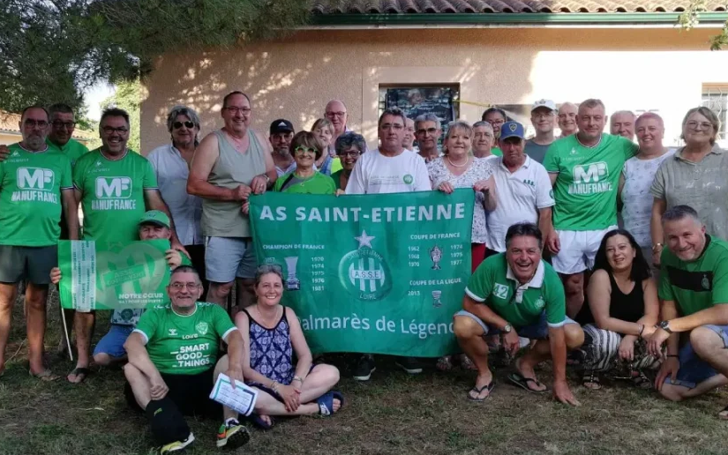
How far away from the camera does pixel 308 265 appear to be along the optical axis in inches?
206

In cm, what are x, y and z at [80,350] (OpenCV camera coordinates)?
(-208, 90, 518)

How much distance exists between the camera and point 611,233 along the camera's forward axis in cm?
499

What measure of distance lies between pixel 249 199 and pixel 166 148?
1113mm

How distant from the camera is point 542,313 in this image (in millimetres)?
4850

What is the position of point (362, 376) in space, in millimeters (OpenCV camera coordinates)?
(-15, 1089, 5248)

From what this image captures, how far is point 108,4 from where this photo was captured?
515 centimetres

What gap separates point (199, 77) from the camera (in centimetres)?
945

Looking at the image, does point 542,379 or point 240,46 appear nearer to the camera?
point 542,379

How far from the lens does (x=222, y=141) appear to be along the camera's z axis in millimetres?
5092

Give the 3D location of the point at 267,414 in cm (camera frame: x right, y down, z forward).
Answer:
(-57, 111, 425)

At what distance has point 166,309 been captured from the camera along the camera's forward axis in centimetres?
429

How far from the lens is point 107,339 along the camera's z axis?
204 inches

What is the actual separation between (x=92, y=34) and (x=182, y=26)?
610 millimetres

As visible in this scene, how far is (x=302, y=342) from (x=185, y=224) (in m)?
1.69

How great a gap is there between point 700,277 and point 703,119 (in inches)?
45.2

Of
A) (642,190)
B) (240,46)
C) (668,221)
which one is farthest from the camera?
(240,46)

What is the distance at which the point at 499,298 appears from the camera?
15.8 feet

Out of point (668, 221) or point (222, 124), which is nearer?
point (668, 221)

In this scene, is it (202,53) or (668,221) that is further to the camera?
(202,53)

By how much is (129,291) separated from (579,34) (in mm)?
7359

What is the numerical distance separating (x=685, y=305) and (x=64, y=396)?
4162mm

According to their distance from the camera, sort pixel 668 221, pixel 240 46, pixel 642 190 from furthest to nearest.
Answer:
pixel 240 46
pixel 642 190
pixel 668 221
